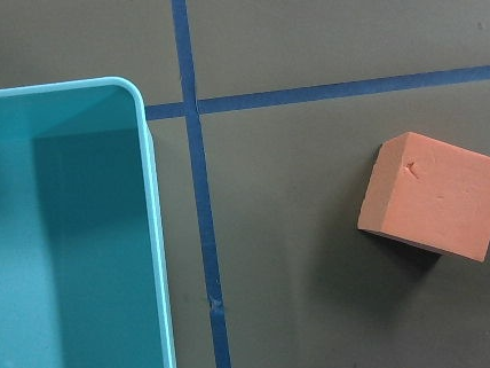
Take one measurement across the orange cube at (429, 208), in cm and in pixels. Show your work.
Real span ~ 6.1 cm
Endpoints: (419, 245), (449, 145)
Span in pixels = sqrt((449 - 419)**2 + (245 - 145)**2) = 104 px
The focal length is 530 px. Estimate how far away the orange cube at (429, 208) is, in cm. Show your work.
Depth = focal length * real span / span in pixels = 530 * 6.1 / 104 = 31.1 cm
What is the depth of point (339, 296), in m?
0.366
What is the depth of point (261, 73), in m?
0.367
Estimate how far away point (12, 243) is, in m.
0.359
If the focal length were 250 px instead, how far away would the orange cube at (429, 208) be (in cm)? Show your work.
Depth = focal length * real span / span in pixels = 250 * 6.1 / 104 = 14.7 cm
